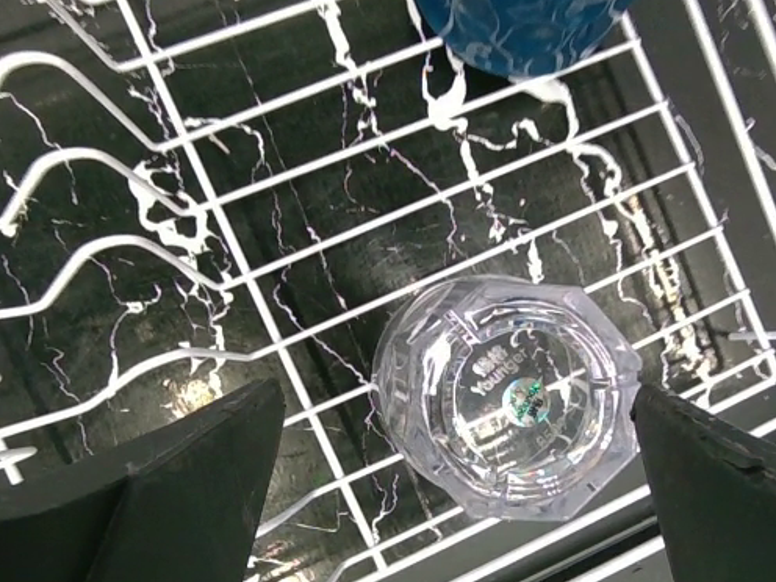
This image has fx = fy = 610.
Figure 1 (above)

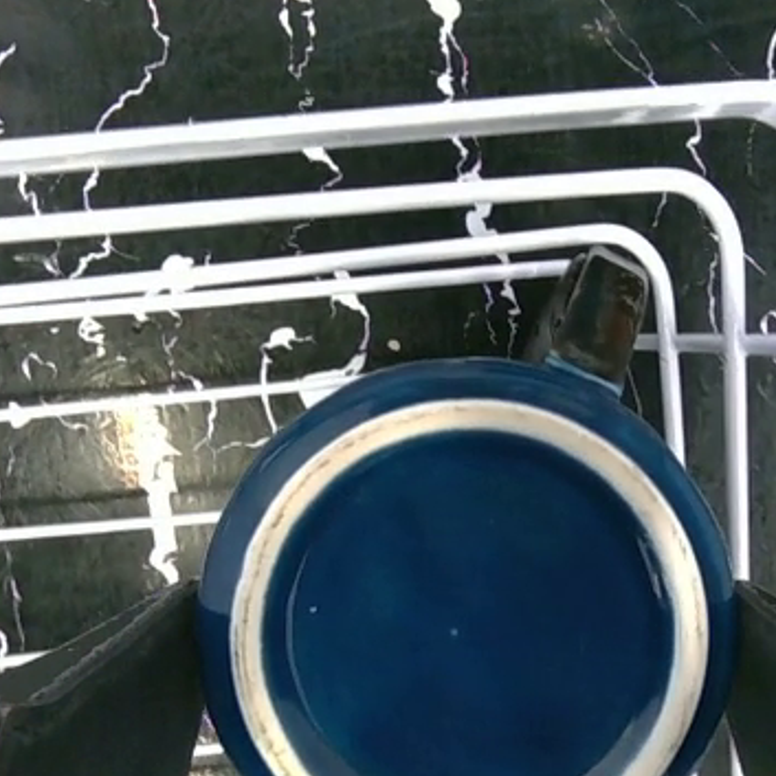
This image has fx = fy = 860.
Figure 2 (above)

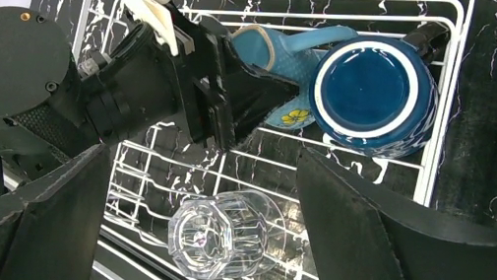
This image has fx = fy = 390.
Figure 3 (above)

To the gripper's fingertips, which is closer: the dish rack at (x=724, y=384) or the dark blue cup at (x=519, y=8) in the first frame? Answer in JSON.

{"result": "dark blue cup"}

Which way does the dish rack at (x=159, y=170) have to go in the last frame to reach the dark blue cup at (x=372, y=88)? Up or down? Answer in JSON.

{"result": "up"}

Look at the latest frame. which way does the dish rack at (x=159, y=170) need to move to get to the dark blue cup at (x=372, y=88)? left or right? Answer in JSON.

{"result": "right"}

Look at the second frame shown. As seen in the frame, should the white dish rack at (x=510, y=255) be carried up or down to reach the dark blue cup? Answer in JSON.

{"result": "down"}

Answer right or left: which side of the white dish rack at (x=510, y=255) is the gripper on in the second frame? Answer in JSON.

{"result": "left"}

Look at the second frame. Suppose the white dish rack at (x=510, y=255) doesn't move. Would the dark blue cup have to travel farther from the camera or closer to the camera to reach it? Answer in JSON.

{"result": "farther"}

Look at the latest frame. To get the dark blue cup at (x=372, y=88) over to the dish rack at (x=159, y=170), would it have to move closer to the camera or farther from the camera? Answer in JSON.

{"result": "farther"}

